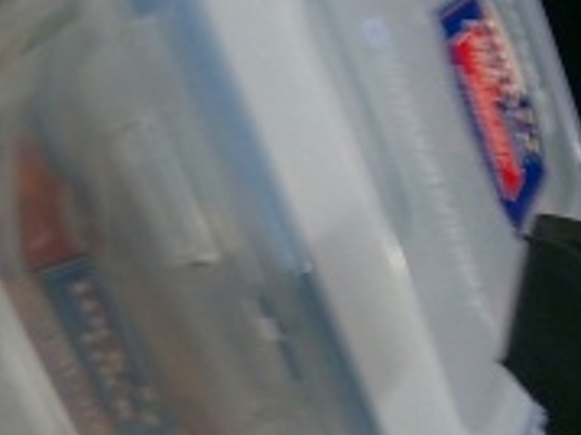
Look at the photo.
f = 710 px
How far into the scene is the spot at pixel x=134, y=222, counting from the camera, in inches?
3.6 inches

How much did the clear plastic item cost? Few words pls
Can't tell from the photo.

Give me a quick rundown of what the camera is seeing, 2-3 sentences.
It's a blurry close-up of translucent plastic, with a pale band running diagonally through the middle. A red and blue label with white lettering sits near the top right, and a blurred orange and blue printed item shows at the lower left. A dark, angular shape is at the right edge.

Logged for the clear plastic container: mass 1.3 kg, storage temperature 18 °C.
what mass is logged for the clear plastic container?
The logged mass is 1.3 kg.

i need the depth for the container at x=258, y=241
Answer in inches.
3.4 inches

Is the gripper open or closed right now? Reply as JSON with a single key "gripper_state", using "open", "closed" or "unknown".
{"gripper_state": "unknown"}

What's the distance from my viewpoint to the spot at pixel x=254, y=348, in inches?
3.6 inches

